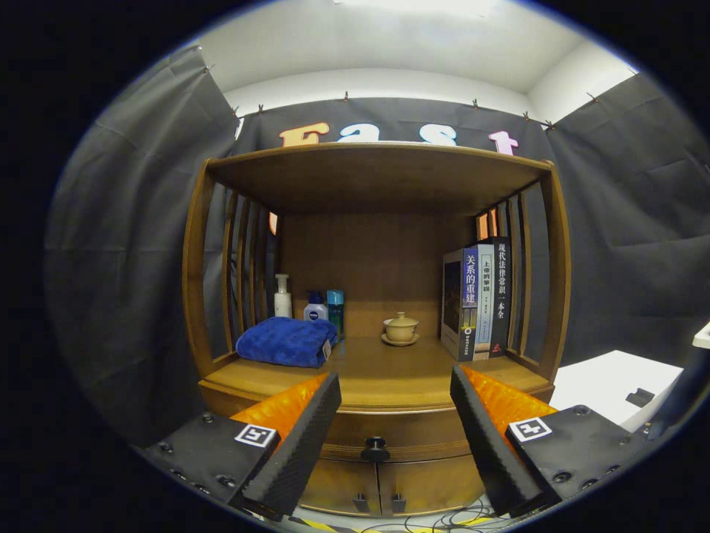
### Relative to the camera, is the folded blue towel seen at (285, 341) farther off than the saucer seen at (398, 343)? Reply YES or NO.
NO.

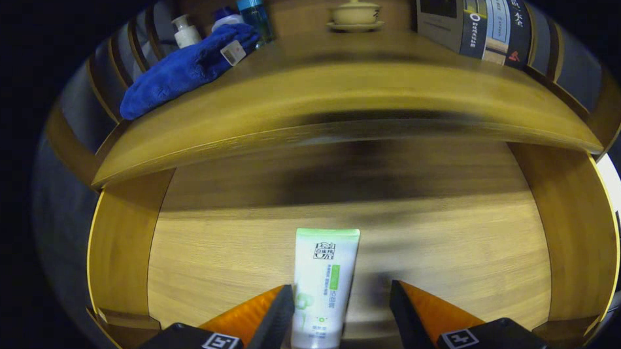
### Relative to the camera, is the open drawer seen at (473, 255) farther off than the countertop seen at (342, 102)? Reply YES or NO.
YES.

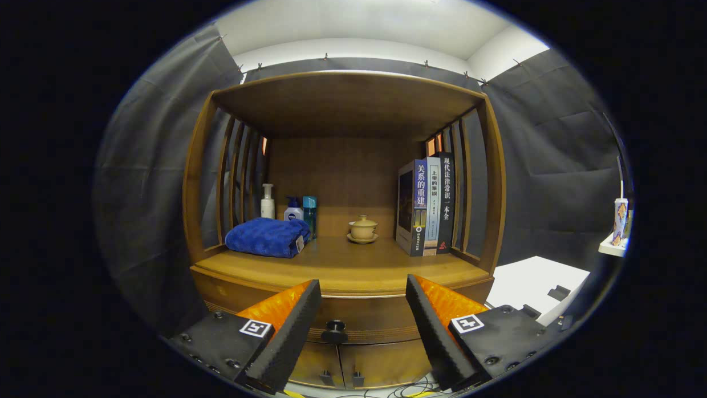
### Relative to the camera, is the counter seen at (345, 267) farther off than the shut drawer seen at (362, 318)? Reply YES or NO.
YES.

